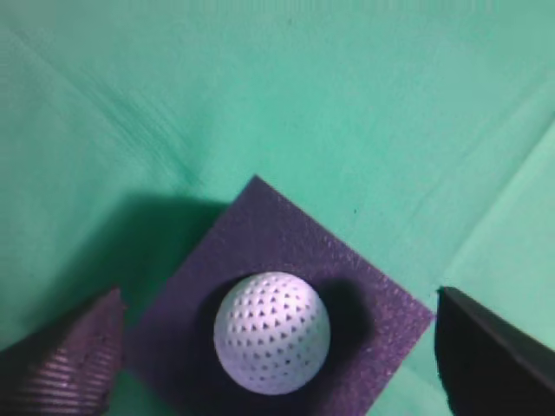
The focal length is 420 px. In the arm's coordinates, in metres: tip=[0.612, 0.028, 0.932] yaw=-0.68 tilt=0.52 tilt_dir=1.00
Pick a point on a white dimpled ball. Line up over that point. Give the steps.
White dimpled ball: at (270, 333)
Going straight down, the gripper lands at: (278, 272)
Offset right in the image: about -0.001 m
Offset up in the image: about -0.019 m
Image right, in the arm's axes = (cos(yaw), sin(yaw)) = (cos(-0.68), sin(-0.68)) = (0.778, -0.629)
Image up, in the arm's axes = (-sin(yaw), cos(yaw)) = (0.629, 0.778)
Move = offset right * image right + offset up * image up = -0.001 * (0.778, -0.629) + (-0.019) * (0.629, 0.778) = (-0.013, -0.014) m
Target = tip + move = (0.612, 0.028) + (-0.013, -0.014) = (0.599, 0.014) m
Distance to move = sqrt((-0.013)^2 + (-0.014)^2) = 0.019 m
Lined up already (within 0.02 m)? 0.019 < 0.02, so yes
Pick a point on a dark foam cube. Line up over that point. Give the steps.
Dark foam cube: at (364, 277)
Going straight down, the gripper lands at: (278, 272)
Offset right in the image: about 0.032 m
Offset up in the image: about -0.003 m
Image right, in the arm's axes = (cos(yaw), sin(yaw)) = (cos(-0.68), sin(-0.68)) = (0.778, -0.629)
Image up, in the arm's axes = (-sin(yaw), cos(yaw)) = (0.629, 0.778)
Move = offset right * image right + offset up * image up = 0.032 * (0.778, -0.629) + (-0.003) * (0.629, 0.778) = (0.023, -0.022) m
Target = tip + move = (0.612, 0.028) + (0.023, -0.022) = (0.635, 0.006) m
Distance to move = sqrt(0.023^2 + (-0.022)^2) = 0.032 m
Lined up already (within 0.02 m)? 0.032 >= 0.02, so no
